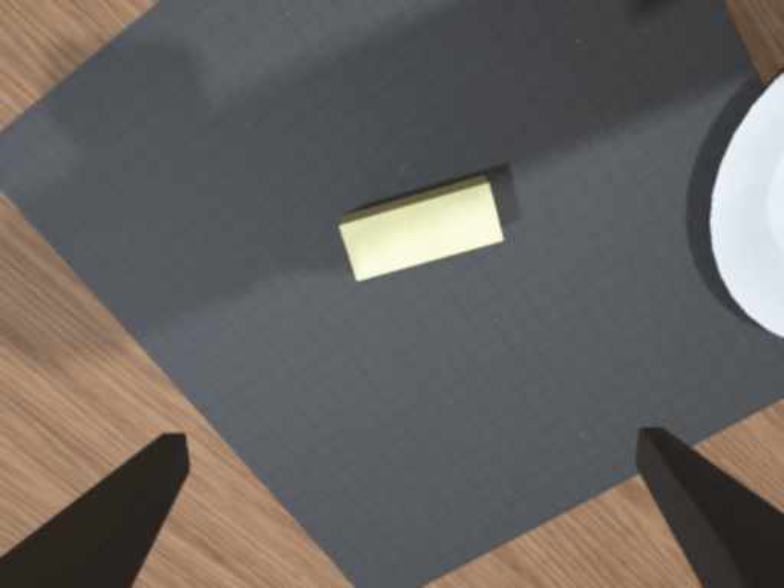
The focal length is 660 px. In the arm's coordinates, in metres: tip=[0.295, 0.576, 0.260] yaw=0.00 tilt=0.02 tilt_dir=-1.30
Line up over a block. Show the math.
Block: at (421, 227)
Going straight down, the gripper lands at: (403, 191)
Gap right in the image ≈ 0.009 m
Gap up in the image ≈ -0.016 m
Image right, in the arm's axes = (cos(yaw), sin(yaw)) = (cos(0.00), sin(0.00)) = (1.000, 0.000)
Image up, in the arm's axes = (-sin(yaw), cos(yaw)) = (0.000, 1.000)
Move = gap right × image right + gap up × image up = 0.009 × (1.000, 0.000) + (-0.016) × (0.000, 1.000) = (0.009, -0.016) m
Goal = tip + move = (0.295, 0.576) + (0.009, -0.016) = (0.304, 0.560) m
Length of the move = √(0.009² + (-0.016)²) = 0.018 m
Already lined up (within 0.02 m)? 0.018 < 0.02, so yes
